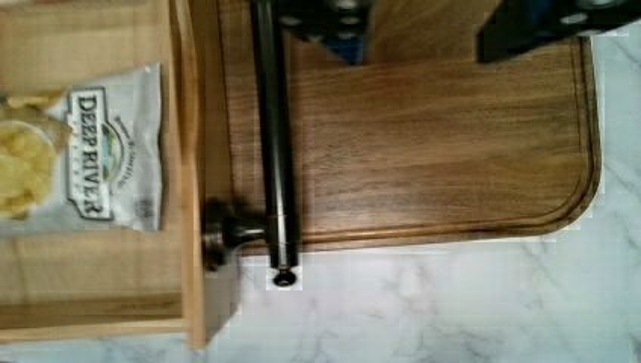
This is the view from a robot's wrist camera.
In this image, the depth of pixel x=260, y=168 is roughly 38.6 cm.
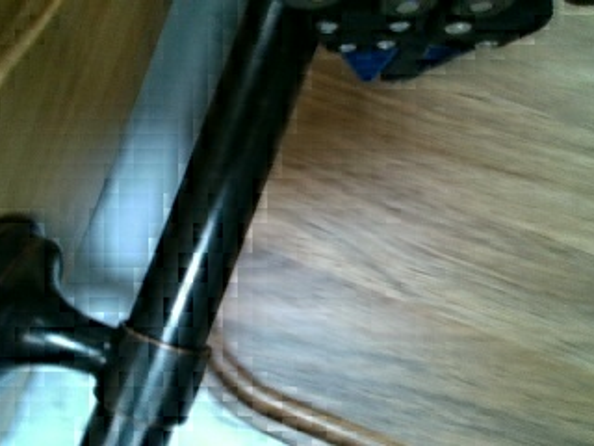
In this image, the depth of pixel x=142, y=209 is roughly 22.9 cm.
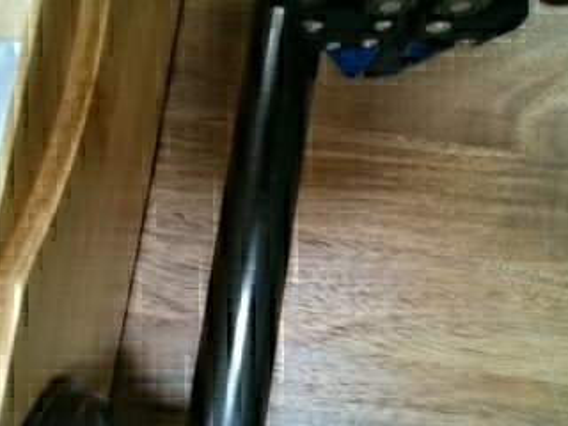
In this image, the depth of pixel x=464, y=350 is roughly 21.3 cm.
